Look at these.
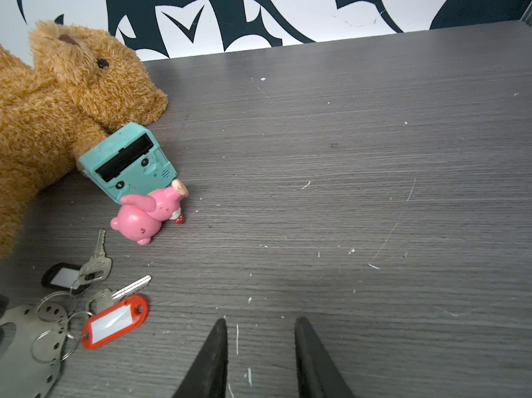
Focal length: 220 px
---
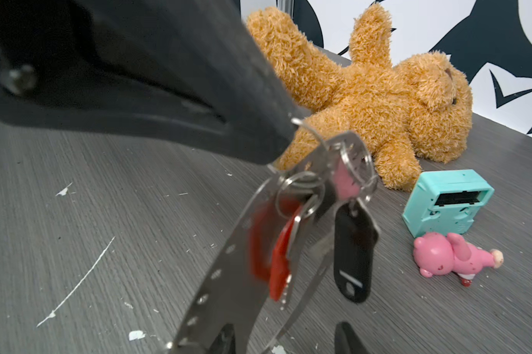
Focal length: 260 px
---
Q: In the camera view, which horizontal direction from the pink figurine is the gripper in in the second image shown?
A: left
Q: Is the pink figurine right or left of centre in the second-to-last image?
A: left
